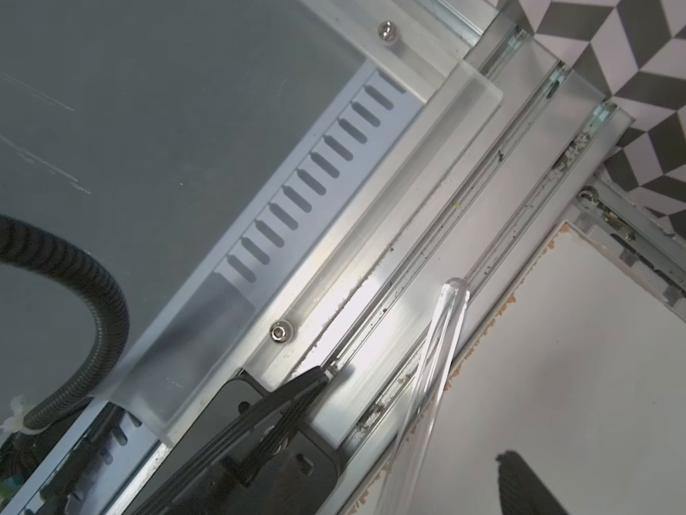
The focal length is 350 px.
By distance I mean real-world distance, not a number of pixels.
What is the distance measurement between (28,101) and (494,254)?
27.0cm

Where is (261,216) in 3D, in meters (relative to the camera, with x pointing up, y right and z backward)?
(0.020, -0.042, -0.193)

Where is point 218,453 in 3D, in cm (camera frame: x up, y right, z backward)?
(-8.8, -5.8, -17.4)

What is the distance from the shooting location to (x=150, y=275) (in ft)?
0.643

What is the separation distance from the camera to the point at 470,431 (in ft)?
0.560

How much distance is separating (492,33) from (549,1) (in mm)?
28

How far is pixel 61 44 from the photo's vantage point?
21.6 cm

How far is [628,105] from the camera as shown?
16.9 centimetres

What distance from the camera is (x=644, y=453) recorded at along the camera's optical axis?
0.527ft

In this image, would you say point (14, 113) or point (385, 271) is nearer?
point (385, 271)

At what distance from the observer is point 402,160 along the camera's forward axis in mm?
190

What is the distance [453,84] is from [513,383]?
15.2cm

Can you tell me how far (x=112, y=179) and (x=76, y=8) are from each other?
0.098 meters

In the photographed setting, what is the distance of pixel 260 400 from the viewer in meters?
0.174

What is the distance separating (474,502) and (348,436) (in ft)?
0.223

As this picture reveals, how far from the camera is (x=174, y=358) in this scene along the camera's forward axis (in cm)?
18.9

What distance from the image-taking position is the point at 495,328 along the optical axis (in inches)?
6.88

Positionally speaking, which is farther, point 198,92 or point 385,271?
point 198,92

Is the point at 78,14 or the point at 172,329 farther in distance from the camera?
the point at 78,14

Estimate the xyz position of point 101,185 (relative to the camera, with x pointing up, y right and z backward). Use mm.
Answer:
(36, -129, -205)

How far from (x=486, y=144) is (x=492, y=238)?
0.049m
